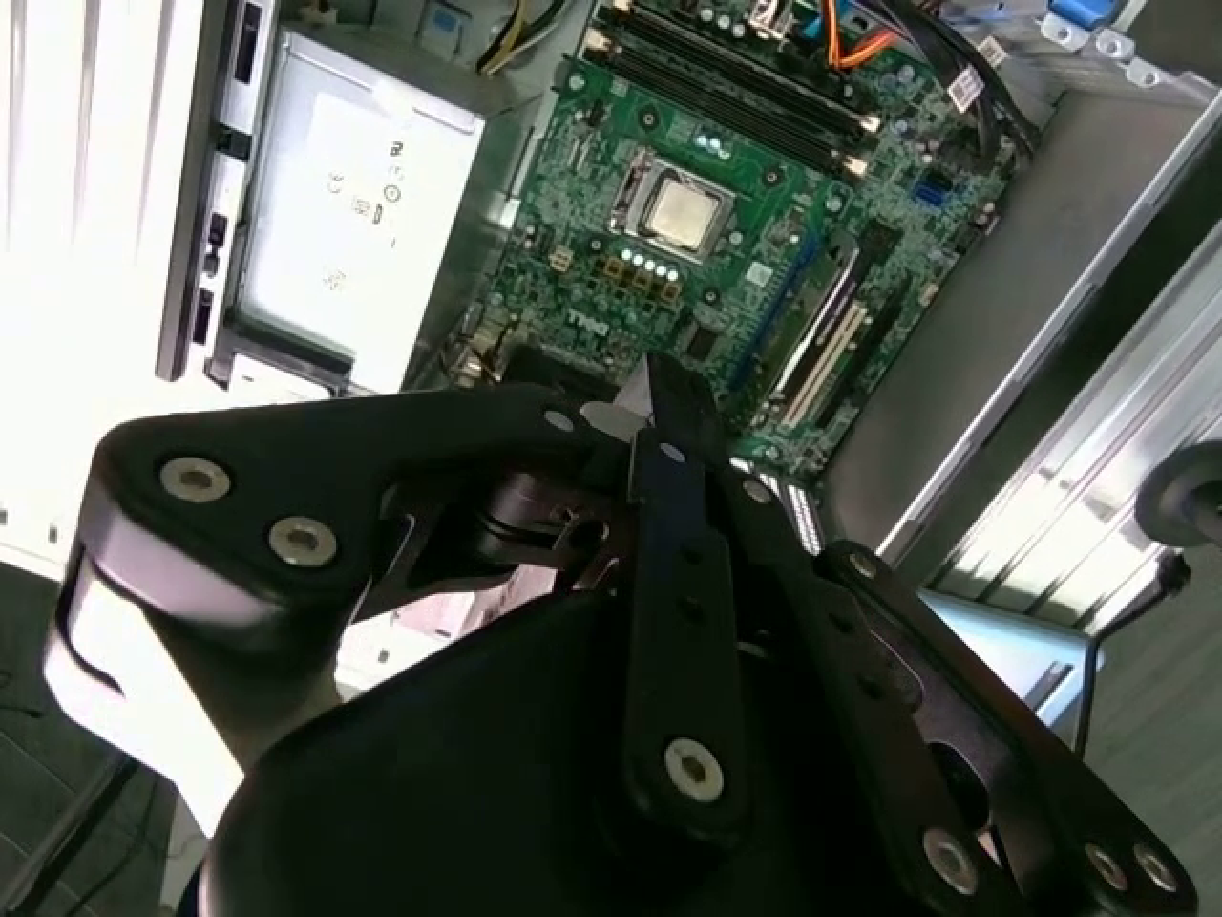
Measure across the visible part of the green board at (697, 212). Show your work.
Physical span ≈ 24.6 cm
Edge pixels: (536, 154), (935, 298)
Span in pixels = √((935 - 536)² + (298 - 154)²) = 424 px
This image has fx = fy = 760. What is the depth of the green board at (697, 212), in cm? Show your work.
Depth = focal length · physical span / span in pixels = 760 · 24.6 / 424 = 44.1 cm
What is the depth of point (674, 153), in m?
0.42
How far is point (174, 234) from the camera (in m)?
0.30
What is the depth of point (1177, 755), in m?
1.80
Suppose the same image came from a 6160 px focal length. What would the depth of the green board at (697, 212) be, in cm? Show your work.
Depth = focal length · physical span / span in pixels = 6160 · 24.6 / 424 = 357.4 cm
